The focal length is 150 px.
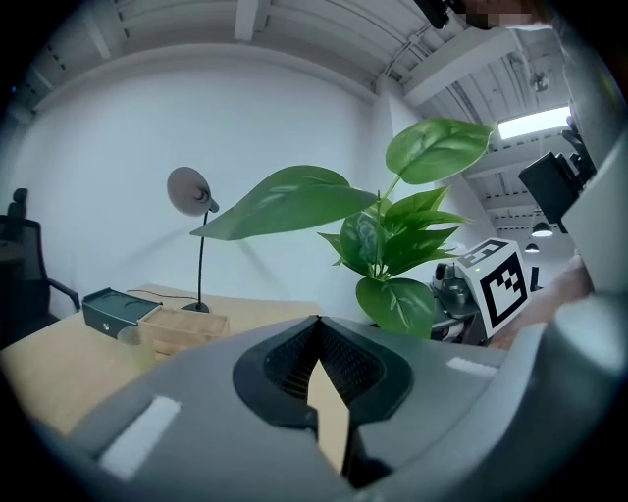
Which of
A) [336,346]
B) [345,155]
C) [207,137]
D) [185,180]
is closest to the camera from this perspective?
[336,346]

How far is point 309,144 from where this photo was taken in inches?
33.37

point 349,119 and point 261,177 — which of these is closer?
point 261,177

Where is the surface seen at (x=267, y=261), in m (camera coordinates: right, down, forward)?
(-0.263, 0.070, 0.780)

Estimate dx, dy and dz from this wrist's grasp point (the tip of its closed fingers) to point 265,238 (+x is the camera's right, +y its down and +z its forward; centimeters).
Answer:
(-28.0, -10.6, 66.5)

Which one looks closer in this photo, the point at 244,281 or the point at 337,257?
the point at 244,281

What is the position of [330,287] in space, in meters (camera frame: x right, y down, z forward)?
(0.091, 0.252, 0.922)

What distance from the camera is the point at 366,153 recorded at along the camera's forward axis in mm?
1019

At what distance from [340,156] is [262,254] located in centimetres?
84.1

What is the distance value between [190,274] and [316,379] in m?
0.754

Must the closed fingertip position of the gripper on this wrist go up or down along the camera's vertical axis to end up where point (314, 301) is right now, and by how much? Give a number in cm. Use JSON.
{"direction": "down", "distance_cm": 27.5}

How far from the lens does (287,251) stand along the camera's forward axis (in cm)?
82.2

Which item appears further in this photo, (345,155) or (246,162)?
(345,155)

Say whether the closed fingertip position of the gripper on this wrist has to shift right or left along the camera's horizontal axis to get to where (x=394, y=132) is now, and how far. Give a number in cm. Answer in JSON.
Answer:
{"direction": "right", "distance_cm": 56.8}

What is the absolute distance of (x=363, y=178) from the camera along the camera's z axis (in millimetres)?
1010

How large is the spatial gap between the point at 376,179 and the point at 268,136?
778 mm

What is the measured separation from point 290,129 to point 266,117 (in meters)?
0.182

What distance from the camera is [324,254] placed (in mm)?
905

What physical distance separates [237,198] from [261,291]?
520 mm

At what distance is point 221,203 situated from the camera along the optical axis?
68.1 cm

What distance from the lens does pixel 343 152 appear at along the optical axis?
0.943 m

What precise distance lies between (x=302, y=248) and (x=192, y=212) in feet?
1.906

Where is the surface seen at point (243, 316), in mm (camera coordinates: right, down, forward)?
(-296, 280, 543)

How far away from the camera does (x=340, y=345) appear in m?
0.077

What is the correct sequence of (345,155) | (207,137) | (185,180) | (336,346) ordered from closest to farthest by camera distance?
1. (336,346)
2. (185,180)
3. (207,137)
4. (345,155)

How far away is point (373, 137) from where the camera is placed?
3.345 ft

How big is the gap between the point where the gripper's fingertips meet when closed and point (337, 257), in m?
0.836
